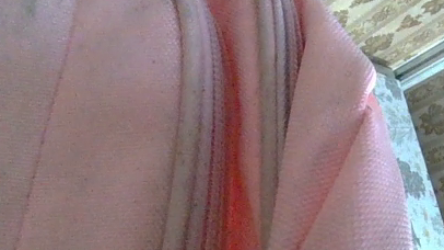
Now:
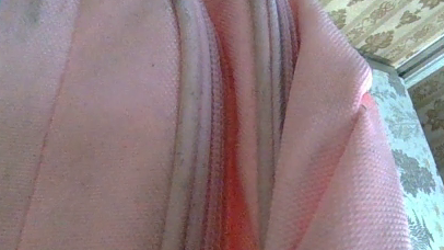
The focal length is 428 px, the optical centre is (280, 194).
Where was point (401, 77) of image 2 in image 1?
[398, 79]
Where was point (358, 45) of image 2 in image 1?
[358, 46]
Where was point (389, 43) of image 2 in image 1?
[389, 45]
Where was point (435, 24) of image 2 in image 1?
[435, 30]
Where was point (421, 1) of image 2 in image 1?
[423, 7]
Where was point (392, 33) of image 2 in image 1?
[391, 36]
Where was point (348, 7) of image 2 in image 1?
[350, 8]
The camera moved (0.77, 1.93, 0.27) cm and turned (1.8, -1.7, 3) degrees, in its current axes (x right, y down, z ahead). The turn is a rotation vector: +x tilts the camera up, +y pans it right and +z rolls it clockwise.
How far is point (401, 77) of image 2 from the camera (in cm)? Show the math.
Same point in image 1: (398, 79)
Lens distortion: small
With the camera's turn undone = (398, 79) rotated by (-1.8, 1.7, -3) degrees = (405, 86)
Disparity in y = 86 - 77 = 9 px, too small to triangulate
Depth ≈ 91.4 cm
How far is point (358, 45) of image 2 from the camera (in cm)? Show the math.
Same point in image 1: (358, 46)
Lens distortion: small
With the camera's turn undone = (358, 46) rotated by (-1.8, 1.7, -3) degrees = (363, 56)
Disparity in y = 56 - 45 = 11 px
Pixels from centre = 56 - 194 = -138 px
Depth = (focal length · move down - pixels from centre · move ahead) / disparity = (428 · 1.93 - (-138) · 0.27) / 11 = (826.04 - (-37.26)) / 11 = 863.3 / 11 = 78.5 cm
